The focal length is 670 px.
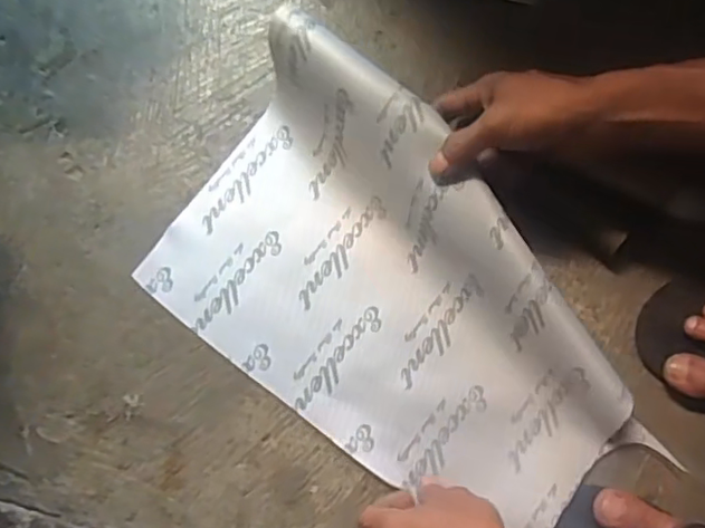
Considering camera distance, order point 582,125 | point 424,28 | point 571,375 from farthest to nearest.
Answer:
point 424,28 → point 571,375 → point 582,125

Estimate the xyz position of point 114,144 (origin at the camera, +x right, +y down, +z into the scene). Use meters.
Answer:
(-0.213, -0.108, 0.625)

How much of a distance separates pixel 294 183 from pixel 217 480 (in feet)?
0.84

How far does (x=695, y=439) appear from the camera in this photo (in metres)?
0.53

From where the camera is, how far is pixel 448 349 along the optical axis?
0.56 meters

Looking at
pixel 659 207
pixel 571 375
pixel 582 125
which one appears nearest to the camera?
pixel 582 125

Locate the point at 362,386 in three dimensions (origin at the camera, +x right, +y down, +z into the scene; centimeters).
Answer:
(0.9, 10.2, 56.3)

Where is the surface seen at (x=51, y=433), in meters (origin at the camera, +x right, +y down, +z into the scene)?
(-0.247, 0.140, 0.587)

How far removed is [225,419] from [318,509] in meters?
0.11

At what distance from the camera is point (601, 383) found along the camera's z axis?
50.2 centimetres

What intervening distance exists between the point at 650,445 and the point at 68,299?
0.50m

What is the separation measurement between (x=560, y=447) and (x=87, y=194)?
45.9 centimetres

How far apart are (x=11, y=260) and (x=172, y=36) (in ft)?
0.81

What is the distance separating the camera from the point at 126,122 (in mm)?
628

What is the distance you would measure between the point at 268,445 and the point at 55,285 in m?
0.23

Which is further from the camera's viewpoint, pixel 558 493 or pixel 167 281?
pixel 167 281

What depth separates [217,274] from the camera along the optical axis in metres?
0.59

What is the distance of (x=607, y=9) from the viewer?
1.940 ft

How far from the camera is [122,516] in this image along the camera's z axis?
569 millimetres

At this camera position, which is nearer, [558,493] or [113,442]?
[558,493]

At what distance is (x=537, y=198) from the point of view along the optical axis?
0.57m

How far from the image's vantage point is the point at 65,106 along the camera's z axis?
63.4cm

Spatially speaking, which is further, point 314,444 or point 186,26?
point 186,26
